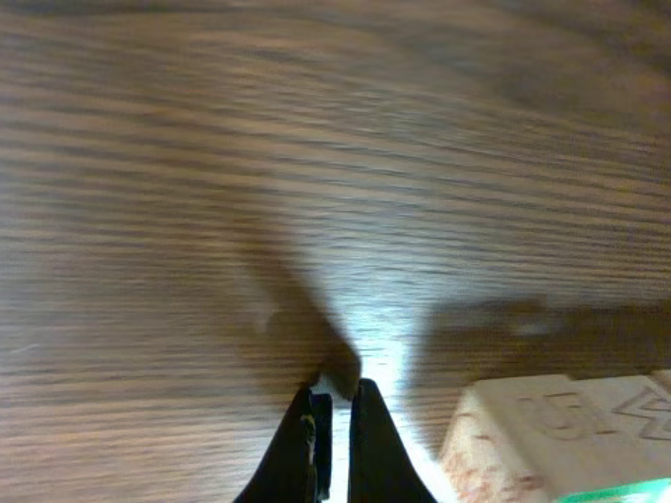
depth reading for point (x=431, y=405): 11 centimeters
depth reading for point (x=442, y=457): 12 centimeters
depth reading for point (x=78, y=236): 7 centimeters
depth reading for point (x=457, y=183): 8 centimeters
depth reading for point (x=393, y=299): 9 centimeters
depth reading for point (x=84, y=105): 6 centimeters
